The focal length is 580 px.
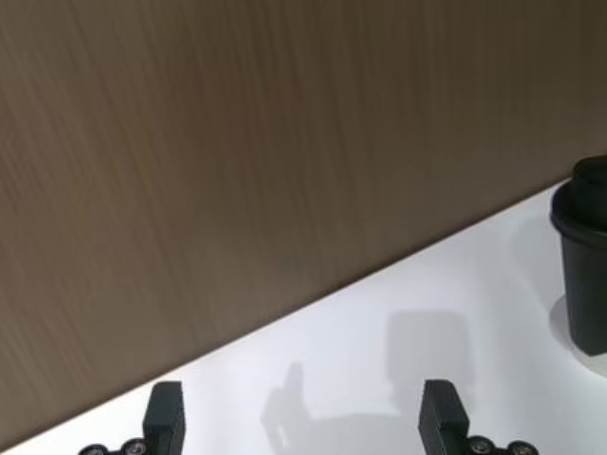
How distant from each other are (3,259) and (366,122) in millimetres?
253

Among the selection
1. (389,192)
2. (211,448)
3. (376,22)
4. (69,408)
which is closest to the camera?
(211,448)

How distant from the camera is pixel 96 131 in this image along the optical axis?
0.329 m

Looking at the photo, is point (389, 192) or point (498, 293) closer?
point (498, 293)

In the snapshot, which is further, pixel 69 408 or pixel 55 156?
pixel 69 408

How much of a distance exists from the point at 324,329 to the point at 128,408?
0.127 meters

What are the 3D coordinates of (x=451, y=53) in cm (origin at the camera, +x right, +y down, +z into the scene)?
(10.8, -12.6, 44.0)

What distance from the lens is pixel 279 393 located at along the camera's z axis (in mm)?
314

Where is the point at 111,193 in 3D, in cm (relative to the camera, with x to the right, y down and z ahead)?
(-11.4, -2.0, 34.3)

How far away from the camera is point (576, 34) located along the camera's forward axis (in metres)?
0.496

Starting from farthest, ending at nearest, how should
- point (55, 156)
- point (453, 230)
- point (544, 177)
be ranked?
point (544, 177)
point (453, 230)
point (55, 156)

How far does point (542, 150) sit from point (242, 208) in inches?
11.41

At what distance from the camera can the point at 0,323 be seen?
33.2 cm

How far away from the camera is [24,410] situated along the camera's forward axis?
35.3 cm

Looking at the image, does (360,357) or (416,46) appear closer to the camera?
(360,357)

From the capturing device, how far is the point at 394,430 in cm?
28.0

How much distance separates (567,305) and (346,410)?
0.135m

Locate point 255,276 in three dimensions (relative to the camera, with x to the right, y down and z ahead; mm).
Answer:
(-34, 35, 412)

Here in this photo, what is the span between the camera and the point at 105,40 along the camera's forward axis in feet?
1.043

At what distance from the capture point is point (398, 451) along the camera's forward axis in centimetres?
26.8

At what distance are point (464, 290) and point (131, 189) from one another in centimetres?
21.9

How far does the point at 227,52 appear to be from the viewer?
0.355 metres

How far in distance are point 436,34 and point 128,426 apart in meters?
0.333
